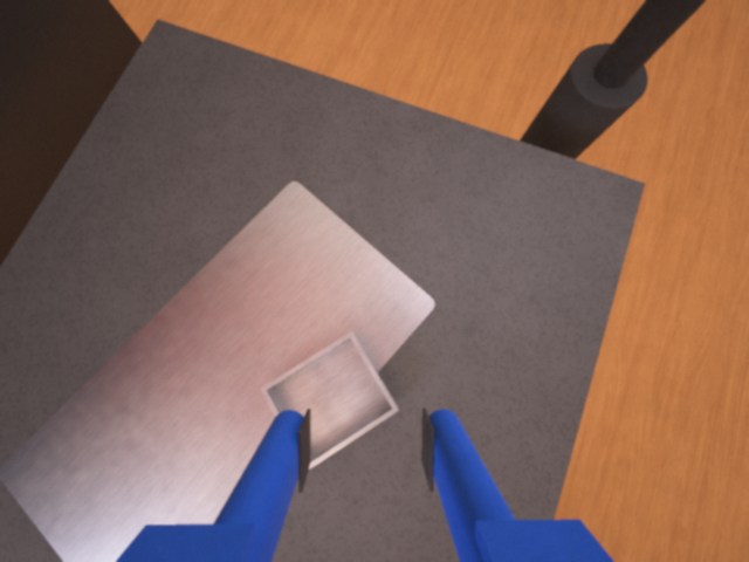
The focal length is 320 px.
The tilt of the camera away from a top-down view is 11°.
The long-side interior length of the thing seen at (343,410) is 3.8 inches.
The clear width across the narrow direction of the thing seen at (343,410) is 3.1 inches.
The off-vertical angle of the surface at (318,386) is 90°.
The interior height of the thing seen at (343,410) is 0.9 inches.
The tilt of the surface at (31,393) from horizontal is 0°.
